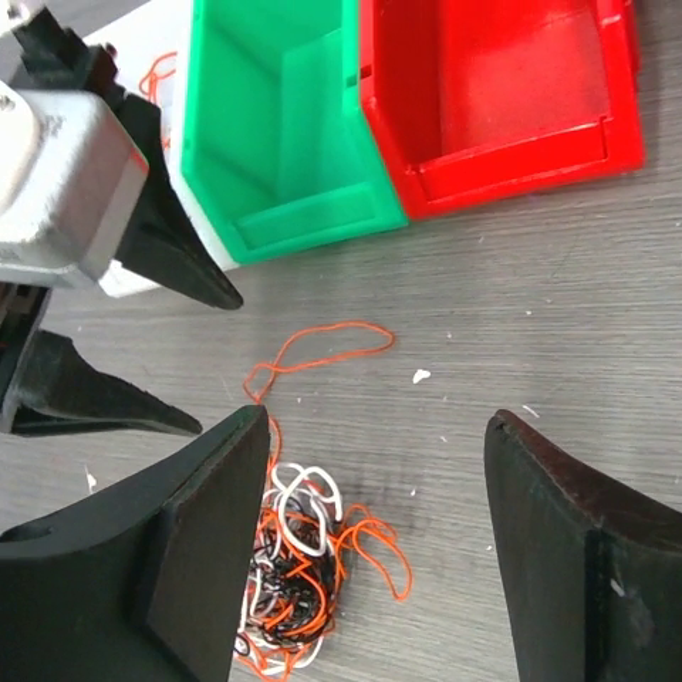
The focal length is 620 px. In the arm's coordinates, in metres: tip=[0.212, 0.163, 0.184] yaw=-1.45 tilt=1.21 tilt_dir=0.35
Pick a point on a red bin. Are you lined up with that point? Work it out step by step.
Red bin: pixel (495, 77)
Spot straight below the gripper: (561, 469)
Offset right in the image ≈ -0.017 m
Offset up in the image ≈ 0.222 m
Image right, in the arm's axes = (cos(yaw), sin(yaw)) = (cos(-1.45), sin(-1.45)) = (0.121, -0.993)
Image up, in the arm's axes = (-sin(yaw), cos(yaw)) = (0.993, 0.121)
Move = offset right * image right + offset up * image up = -0.017 * (0.121, -0.993) + 0.222 * (0.993, 0.121) = (0.218, 0.044) m
Goal = tip + move = (0.212, 0.163) + (0.218, 0.044) = (0.430, 0.207) m
Distance to move = sqrt(0.218^2 + 0.044^2) = 0.222 m
Lined up (within 0.02 m)? 0.222 >= 0.02, so no
